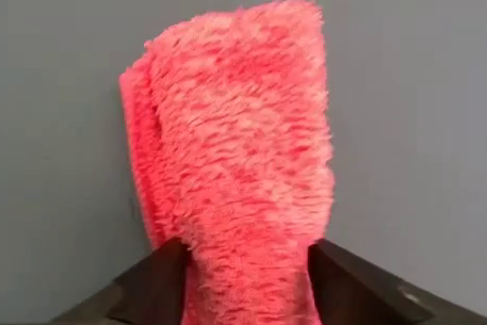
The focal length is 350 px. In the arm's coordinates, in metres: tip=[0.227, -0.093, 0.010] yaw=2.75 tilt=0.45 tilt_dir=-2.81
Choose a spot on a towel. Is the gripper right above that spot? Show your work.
Towel: at (238, 202)
Going straight down, the gripper lands at: (247, 255)
Error right in the picture ≈ -0.008 m
Error up in the picture ≈ 0.017 m
Picture right, in the arm's axes = (cos(yaw), sin(yaw)) = (cos(2.75), sin(2.75)) = (-0.924, 0.382)
Picture up, in the arm's axes = (-sin(yaw), cos(yaw)) = (-0.382, -0.924)
Move = error right × picture right + error up × picture up = -0.008 × (-0.924, 0.382) + 0.017 × (-0.382, -0.924) = (0.001, -0.019) m
Target = tip + move = (0.227, -0.093) + (0.001, -0.019) = (0.228, -0.112) m
Length of the move = √(0.001² + (-0.019)²) = 0.019 m
Lined up (within 0.02 m)? 0.019 < 0.02, so yes
